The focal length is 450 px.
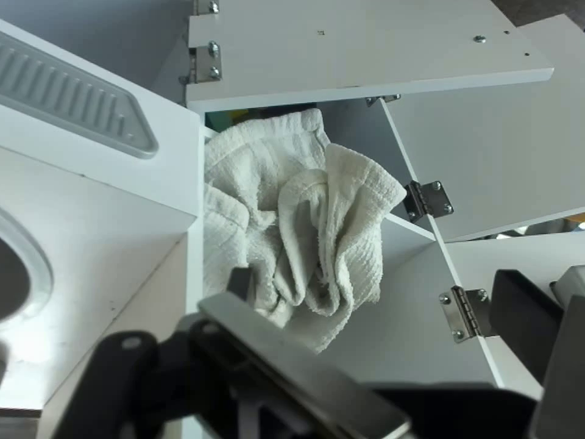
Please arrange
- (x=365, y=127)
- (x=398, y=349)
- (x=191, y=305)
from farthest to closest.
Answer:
(x=365, y=127), (x=398, y=349), (x=191, y=305)

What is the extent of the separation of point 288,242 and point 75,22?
10.61 inches

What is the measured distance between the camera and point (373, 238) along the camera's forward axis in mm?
316

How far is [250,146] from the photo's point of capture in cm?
30.8

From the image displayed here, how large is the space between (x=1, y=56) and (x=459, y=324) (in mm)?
345

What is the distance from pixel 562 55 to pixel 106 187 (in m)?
0.529

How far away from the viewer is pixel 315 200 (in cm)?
30.7

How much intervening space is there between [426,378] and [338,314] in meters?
0.097

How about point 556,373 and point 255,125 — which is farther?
point 255,125

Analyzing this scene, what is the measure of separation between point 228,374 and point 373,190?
0.719ft

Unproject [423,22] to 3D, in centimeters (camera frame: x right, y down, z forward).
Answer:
(9.7, -14.5, 33.1)

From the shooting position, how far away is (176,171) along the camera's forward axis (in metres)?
0.233

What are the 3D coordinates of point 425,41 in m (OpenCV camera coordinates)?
(0.093, -0.126, 0.317)

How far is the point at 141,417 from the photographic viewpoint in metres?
0.080

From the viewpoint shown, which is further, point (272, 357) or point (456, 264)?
point (456, 264)

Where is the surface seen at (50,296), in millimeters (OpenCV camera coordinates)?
(-143, 46, 263)

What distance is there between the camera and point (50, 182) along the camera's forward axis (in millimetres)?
195

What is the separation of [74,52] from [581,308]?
429mm

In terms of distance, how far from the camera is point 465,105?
0.495m

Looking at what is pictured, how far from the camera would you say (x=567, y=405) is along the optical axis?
7.9 centimetres

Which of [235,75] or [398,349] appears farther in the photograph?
[398,349]

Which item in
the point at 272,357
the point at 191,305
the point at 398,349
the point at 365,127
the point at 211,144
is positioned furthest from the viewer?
the point at 365,127

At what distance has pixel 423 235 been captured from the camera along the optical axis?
39.8 centimetres
